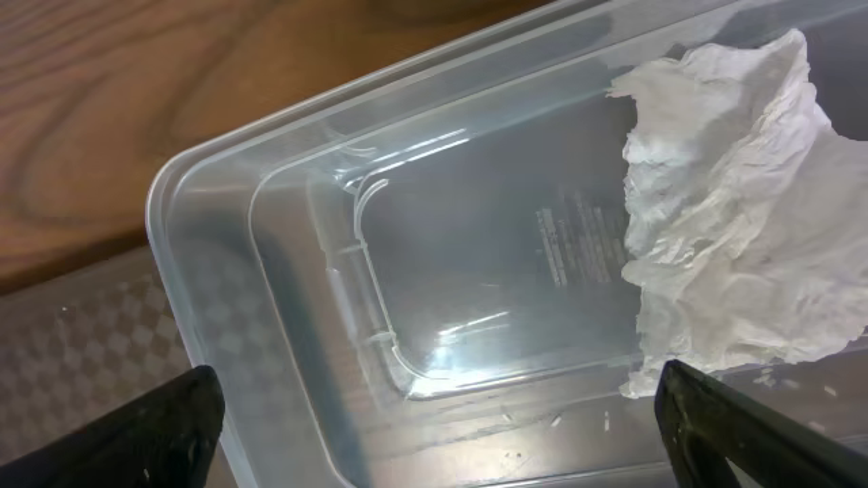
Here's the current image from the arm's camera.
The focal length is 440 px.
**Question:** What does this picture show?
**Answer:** A clear plastic container with a crumpled white piece of paper or tissue in it, seen from above near a brown wood-grain surface, with dark gripper fingers at the bottom edge.

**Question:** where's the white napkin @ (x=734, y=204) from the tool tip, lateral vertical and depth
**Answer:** 4.1 in to the right, 0.8 in up, 2.8 in forward

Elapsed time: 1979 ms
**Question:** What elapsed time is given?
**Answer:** 1979 ms

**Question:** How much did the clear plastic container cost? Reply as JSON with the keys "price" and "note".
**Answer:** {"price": null, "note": "The price can't be told from the photo."}

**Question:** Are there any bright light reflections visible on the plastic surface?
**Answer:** Yes, several bright glints

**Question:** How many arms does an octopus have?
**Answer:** Eight arms

